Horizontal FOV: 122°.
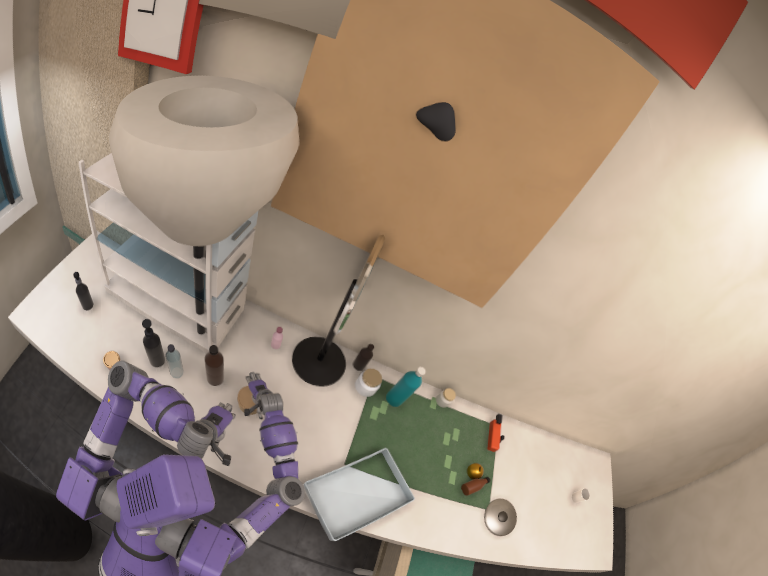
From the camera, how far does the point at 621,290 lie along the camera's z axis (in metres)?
1.06

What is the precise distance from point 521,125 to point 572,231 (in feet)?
1.33

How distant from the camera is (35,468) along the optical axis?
1.17 metres

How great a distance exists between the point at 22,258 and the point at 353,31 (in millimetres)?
2160

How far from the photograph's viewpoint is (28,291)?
145.1cm

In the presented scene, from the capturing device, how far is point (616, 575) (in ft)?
6.34

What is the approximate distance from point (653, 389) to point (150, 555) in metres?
2.01

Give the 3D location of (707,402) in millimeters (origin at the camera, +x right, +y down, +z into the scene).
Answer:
(1706, 604, 1290)

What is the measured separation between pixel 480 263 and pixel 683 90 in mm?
784

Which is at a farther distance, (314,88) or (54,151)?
(54,151)

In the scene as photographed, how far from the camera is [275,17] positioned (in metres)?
0.68

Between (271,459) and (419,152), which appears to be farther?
(271,459)

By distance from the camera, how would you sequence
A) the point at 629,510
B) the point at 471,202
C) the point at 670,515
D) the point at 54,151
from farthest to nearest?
1. the point at 629,510
2. the point at 670,515
3. the point at 54,151
4. the point at 471,202

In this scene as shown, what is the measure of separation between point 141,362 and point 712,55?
2051 millimetres

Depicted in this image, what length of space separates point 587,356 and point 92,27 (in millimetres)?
2293

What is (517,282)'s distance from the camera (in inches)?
45.57

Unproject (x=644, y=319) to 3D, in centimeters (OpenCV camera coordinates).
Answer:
(97.4, 11.8, 110.2)

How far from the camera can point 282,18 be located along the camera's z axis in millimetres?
681

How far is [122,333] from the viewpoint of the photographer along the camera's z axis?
1226 millimetres

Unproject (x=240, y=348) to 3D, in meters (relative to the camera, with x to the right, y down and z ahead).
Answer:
(-0.605, 0.255, 1.424)

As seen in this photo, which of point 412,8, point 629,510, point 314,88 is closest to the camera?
point 412,8

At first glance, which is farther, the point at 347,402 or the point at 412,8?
the point at 347,402

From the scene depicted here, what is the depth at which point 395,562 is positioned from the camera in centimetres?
115.2
